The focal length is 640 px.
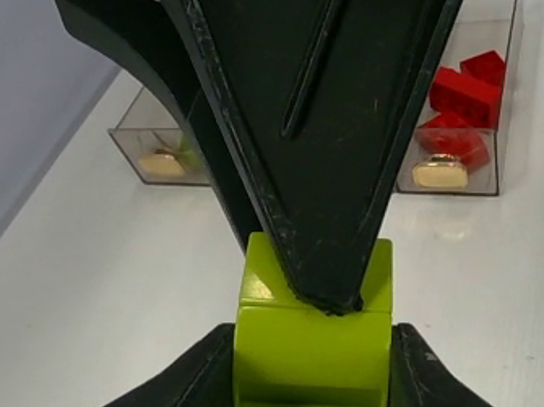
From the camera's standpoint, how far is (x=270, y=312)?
130 millimetres

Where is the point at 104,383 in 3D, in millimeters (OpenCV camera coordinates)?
(-119, 129, 455)

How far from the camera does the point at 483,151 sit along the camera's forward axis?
0.432 metres

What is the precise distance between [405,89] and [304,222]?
0.035m

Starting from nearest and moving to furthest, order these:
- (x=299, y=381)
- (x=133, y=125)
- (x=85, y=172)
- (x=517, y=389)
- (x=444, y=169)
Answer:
(x=299, y=381), (x=517, y=389), (x=444, y=169), (x=133, y=125), (x=85, y=172)

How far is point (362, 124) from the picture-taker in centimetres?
13.0

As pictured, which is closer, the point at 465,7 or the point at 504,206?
the point at 504,206

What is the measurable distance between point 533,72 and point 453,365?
289 millimetres

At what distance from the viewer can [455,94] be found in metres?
0.505

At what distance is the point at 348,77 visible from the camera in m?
0.131

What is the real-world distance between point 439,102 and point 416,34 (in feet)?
1.345

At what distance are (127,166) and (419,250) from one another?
304 millimetres

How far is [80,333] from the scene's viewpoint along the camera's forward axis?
1.625 feet

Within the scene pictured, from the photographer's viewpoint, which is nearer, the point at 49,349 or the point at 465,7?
the point at 49,349

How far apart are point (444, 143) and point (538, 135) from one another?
10.3 centimetres

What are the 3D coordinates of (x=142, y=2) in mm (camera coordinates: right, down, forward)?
(-33, -52, 175)

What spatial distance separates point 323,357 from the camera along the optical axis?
0.414ft

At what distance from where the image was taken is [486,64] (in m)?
0.525

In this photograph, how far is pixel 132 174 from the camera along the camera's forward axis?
0.610m

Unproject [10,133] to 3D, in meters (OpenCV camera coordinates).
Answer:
(-0.258, -0.068, 0.665)

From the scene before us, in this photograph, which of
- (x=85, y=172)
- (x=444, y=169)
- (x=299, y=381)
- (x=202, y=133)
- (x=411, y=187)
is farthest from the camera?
(x=85, y=172)

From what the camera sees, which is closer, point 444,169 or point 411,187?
point 444,169
